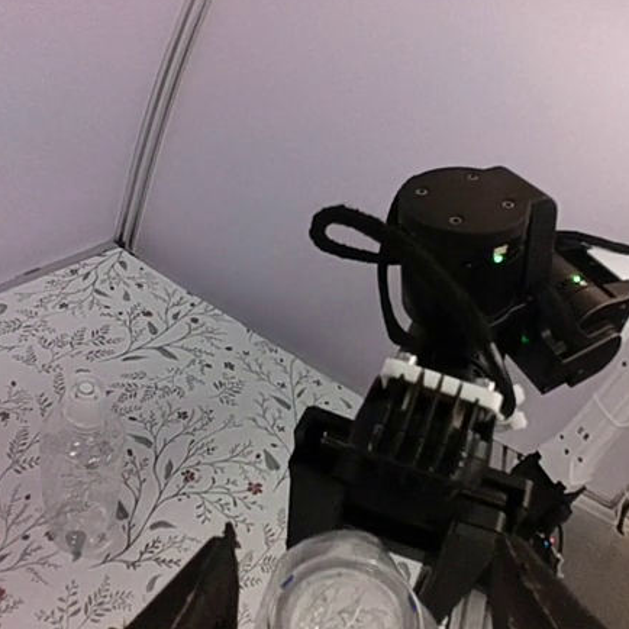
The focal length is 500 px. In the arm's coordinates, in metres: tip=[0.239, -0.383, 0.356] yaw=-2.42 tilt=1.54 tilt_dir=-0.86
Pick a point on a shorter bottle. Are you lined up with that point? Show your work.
Shorter bottle: at (81, 435)
Going straight down, the gripper lands at: (363, 559)
Offset right in the picture: about -0.125 m
Offset up in the picture: about 0.165 m
Picture right, in the arm's axes = (cos(yaw), sin(yaw)) = (cos(-2.42), sin(-2.42)) = (-0.751, -0.661)
Picture up, in the arm's axes = (-sin(yaw), cos(yaw)) = (0.661, -0.751)
Move = offset right * picture right + offset up * picture up = -0.125 * (-0.751, -0.661) + 0.165 * (0.661, -0.751) = (0.203, -0.041) m
Target = tip + move = (0.239, -0.383) + (0.203, -0.041) = (0.442, -0.424) m
Length of the move = sqrt(0.203^2 + (-0.041)^2) = 0.207 m
Lined up (within 0.02 m)? 0.207 >= 0.02, so no
